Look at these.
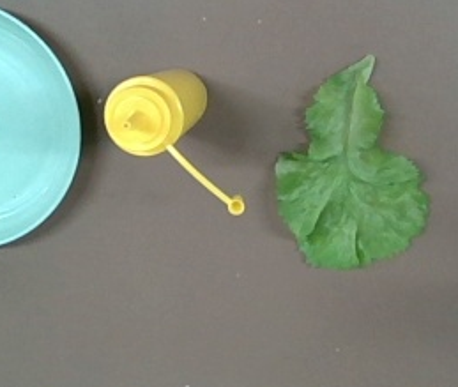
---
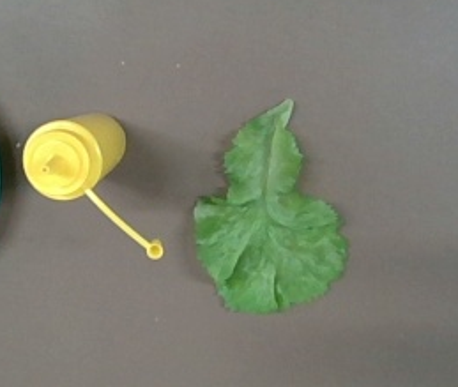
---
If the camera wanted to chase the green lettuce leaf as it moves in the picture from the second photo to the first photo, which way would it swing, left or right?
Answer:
right
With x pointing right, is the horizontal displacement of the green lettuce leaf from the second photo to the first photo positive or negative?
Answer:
positive
